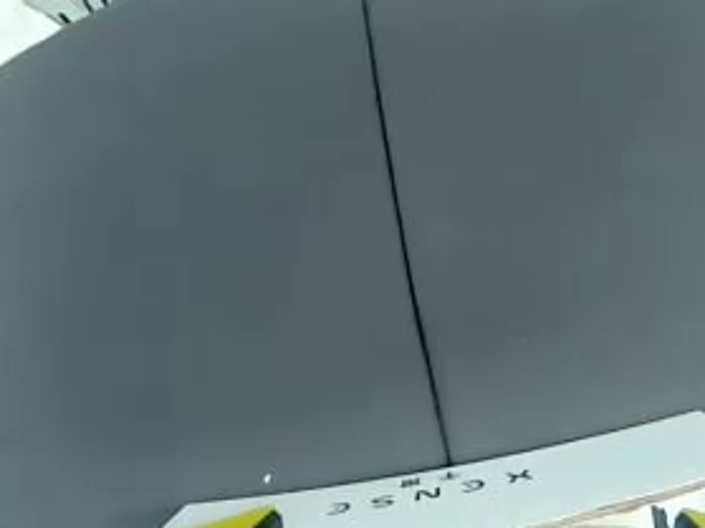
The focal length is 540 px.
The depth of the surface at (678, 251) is 299 mm.
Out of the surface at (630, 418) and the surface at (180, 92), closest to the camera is the surface at (630, 418).
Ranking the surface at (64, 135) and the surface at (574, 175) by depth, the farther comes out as the surface at (64, 135).
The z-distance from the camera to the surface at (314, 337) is 337 mm.
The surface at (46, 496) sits 376 mm from the camera.
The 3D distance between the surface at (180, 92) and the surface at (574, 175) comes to 278 mm.
